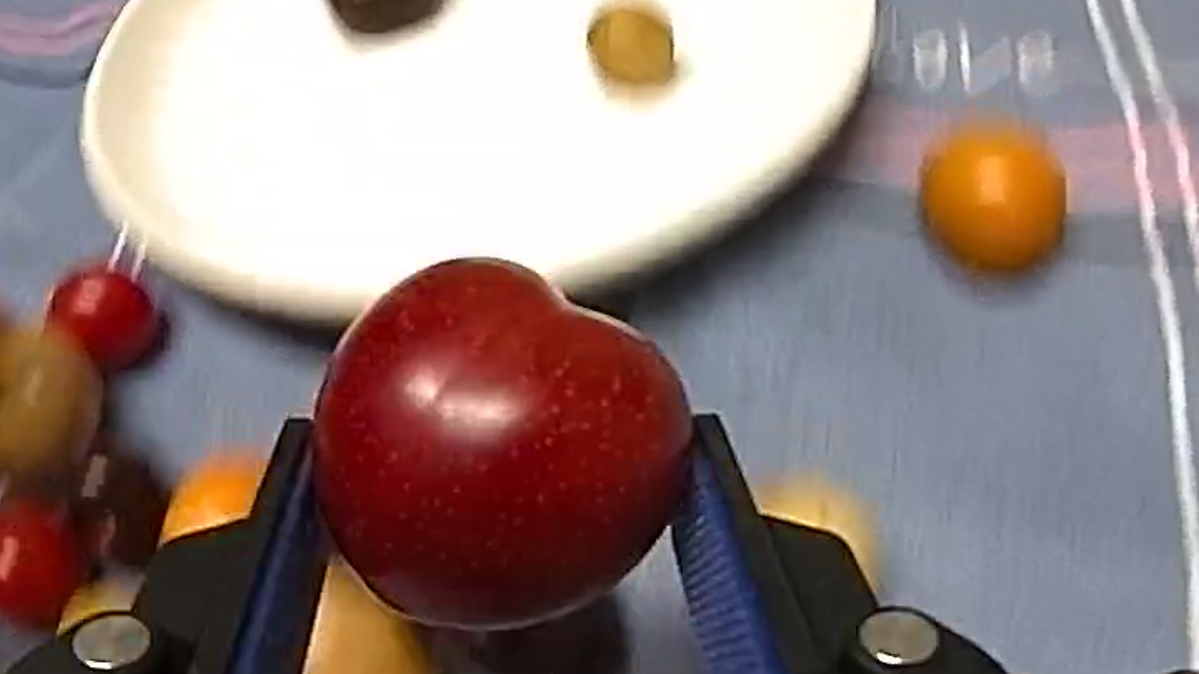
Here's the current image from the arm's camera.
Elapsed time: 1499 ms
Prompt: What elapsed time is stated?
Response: The stated elapsed time is 1499 ms.

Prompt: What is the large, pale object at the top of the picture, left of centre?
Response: It is a white plate.

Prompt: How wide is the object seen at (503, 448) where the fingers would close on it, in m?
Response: 0.040m

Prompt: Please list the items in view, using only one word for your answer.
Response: Fruit

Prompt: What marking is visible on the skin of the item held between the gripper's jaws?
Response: Small, pale speckles

